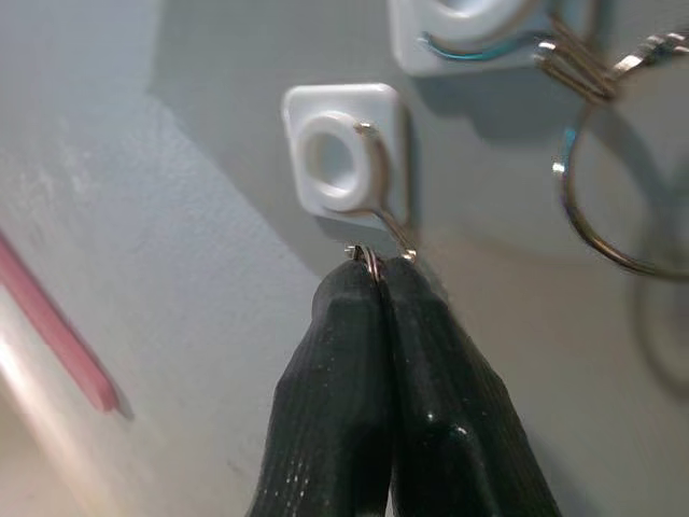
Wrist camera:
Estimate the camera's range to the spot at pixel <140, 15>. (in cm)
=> I'd say 17.2 cm.
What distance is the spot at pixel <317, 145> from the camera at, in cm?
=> I'd say 12.2 cm.
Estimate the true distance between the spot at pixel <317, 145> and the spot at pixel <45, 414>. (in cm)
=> About 85.0 cm, straight-line.
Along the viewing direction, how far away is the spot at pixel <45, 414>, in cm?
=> Looks like 73.8 cm.
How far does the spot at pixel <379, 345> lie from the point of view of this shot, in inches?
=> Its depth is about 2.7 in.
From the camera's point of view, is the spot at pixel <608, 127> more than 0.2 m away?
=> No
